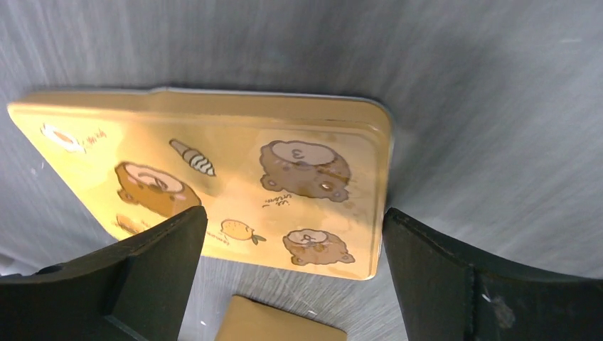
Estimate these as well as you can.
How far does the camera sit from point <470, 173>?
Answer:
123mm
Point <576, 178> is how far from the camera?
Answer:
112mm
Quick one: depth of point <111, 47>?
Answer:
125mm
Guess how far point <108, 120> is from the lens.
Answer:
133mm
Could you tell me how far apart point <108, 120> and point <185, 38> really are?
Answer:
53mm
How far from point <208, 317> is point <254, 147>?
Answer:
304mm
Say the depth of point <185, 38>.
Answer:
114mm
